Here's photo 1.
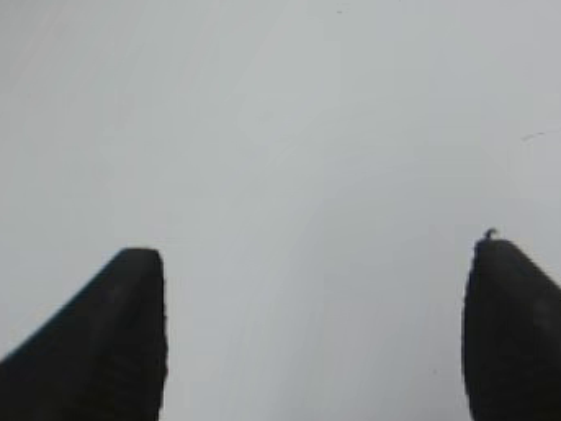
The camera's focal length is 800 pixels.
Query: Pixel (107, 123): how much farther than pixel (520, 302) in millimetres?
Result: 292mm
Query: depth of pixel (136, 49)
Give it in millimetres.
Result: 412mm
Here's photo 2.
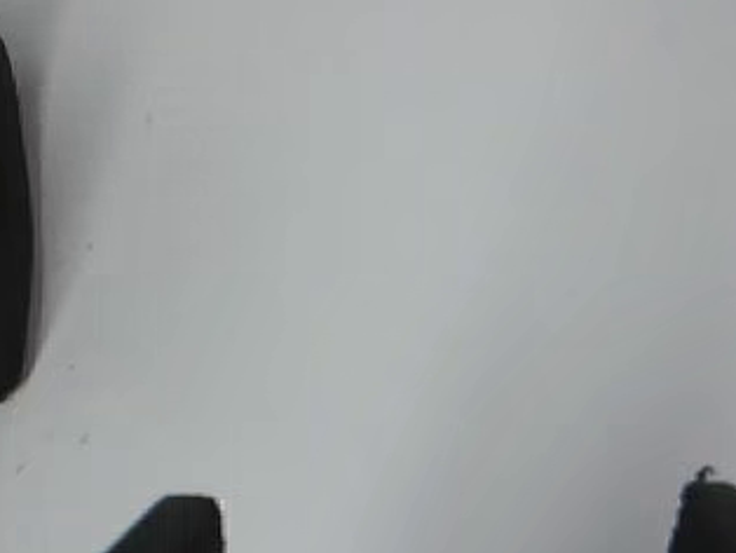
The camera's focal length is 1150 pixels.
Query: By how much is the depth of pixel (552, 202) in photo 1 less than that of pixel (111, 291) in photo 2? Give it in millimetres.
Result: 118mm
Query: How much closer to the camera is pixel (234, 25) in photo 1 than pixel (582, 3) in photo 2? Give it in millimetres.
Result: 97mm
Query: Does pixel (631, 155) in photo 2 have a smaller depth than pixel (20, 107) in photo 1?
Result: no
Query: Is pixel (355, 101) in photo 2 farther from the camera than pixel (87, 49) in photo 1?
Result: yes
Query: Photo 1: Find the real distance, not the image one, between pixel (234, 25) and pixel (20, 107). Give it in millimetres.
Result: 114mm
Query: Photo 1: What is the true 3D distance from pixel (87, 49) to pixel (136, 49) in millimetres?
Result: 25mm
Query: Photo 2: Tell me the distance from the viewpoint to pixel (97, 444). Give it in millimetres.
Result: 468mm
